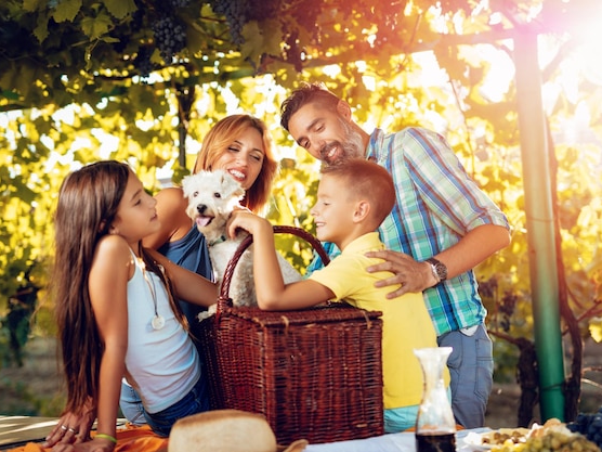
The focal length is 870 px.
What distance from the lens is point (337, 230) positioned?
2.53m

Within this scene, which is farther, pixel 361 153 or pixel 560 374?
pixel 560 374

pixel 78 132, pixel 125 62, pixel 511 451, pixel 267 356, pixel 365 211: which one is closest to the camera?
pixel 511 451

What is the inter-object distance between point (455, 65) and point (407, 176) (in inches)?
65.2

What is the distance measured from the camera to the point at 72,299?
7.79 feet

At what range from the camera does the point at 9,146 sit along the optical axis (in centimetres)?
605

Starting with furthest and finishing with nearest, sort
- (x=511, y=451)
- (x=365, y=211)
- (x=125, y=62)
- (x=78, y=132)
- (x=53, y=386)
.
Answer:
(x=53, y=386) → (x=78, y=132) → (x=125, y=62) → (x=365, y=211) → (x=511, y=451)

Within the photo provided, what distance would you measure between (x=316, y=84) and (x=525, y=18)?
1082 millimetres

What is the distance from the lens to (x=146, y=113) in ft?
17.2

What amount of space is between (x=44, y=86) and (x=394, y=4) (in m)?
2.04

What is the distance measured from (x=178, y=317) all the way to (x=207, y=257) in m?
0.71

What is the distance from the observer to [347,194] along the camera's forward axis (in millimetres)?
2508

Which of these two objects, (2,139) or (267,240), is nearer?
(267,240)

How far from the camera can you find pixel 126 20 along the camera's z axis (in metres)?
3.94

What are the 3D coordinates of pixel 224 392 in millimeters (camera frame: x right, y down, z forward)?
(-216, 472, 2473)

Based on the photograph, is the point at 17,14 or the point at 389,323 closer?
the point at 389,323

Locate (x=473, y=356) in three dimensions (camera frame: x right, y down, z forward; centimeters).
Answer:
(58, 43, 292)

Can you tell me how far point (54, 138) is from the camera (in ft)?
19.3

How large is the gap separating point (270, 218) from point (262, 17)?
5.85ft

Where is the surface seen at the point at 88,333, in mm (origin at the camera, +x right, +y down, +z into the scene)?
(-577, 291, 2376)

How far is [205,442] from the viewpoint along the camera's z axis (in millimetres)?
1843

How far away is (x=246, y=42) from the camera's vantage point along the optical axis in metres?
3.69

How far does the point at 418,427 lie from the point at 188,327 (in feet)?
3.95
